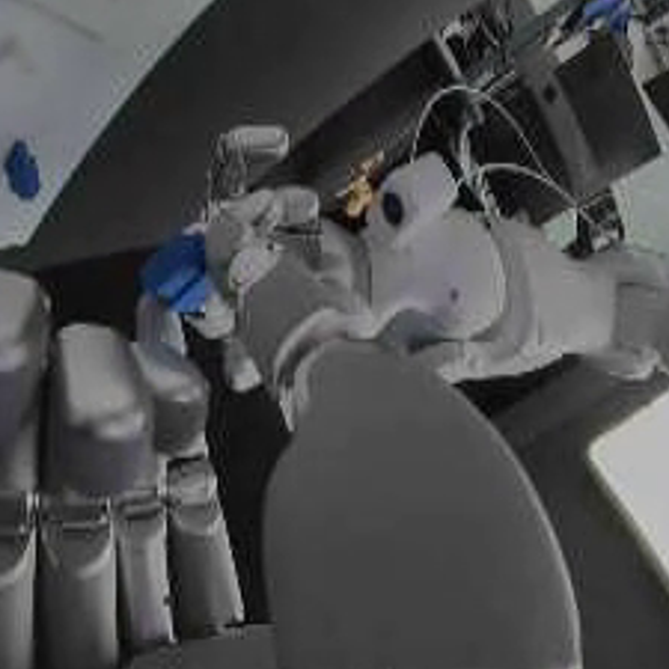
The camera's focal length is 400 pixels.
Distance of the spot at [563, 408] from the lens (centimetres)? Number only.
279.2
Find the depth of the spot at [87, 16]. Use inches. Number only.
5.5
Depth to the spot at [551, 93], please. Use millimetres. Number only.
997
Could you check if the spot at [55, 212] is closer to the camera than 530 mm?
yes
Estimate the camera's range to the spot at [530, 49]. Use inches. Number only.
38.3
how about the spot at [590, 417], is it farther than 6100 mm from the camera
no
